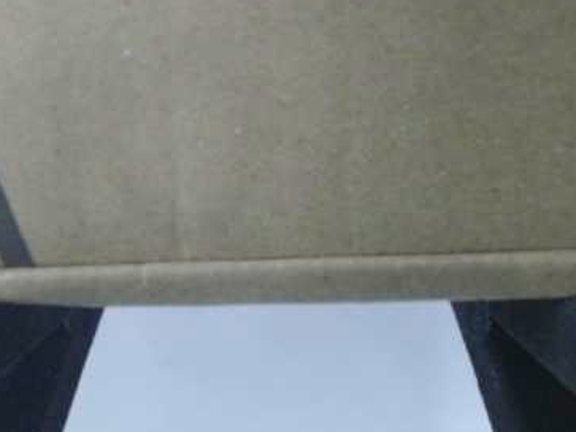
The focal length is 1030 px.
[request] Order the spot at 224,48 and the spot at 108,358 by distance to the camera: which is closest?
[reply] the spot at 224,48
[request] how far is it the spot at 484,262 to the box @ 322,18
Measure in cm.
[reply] 3.0 centimeters
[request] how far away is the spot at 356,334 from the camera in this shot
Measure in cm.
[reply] 27.3 centimeters
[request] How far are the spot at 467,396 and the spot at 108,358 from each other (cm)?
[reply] 9.5 centimeters
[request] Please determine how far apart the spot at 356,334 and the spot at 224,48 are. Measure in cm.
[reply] 18.7 centimeters
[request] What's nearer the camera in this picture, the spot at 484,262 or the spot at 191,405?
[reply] the spot at 484,262
